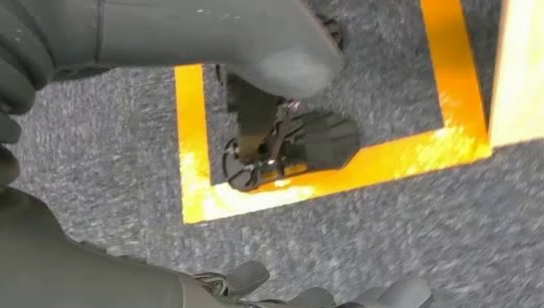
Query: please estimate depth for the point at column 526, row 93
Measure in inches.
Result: 17.6 inches.
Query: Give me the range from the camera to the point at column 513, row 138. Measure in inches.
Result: 23.0 inches.
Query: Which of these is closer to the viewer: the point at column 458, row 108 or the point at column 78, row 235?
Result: The point at column 458, row 108.
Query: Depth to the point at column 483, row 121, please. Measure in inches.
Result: 24.8 inches.
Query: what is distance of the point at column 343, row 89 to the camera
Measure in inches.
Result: 29.2 inches.
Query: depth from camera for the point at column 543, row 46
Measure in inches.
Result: 14.2 inches.
